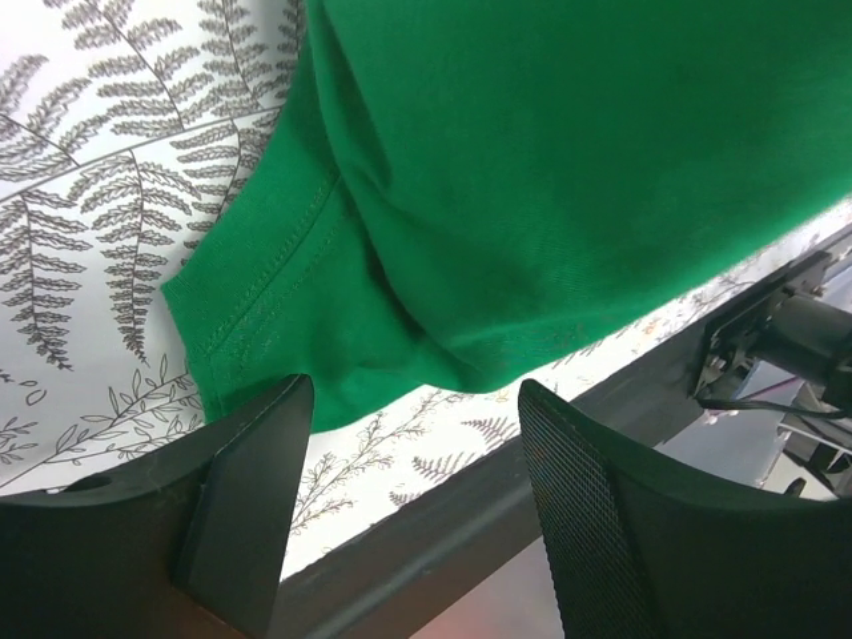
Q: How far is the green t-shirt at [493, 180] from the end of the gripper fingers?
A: 7.1 cm
